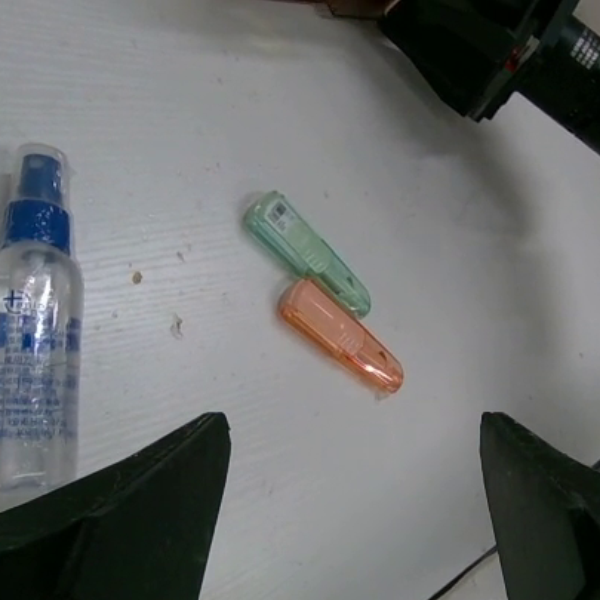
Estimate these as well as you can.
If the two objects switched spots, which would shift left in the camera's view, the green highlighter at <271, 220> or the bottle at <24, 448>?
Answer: the green highlighter
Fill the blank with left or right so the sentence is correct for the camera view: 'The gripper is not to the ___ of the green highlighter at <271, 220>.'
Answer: left
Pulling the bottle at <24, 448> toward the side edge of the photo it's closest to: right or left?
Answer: left
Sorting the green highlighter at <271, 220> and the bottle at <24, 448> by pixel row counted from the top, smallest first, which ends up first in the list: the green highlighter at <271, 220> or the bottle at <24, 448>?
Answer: the green highlighter
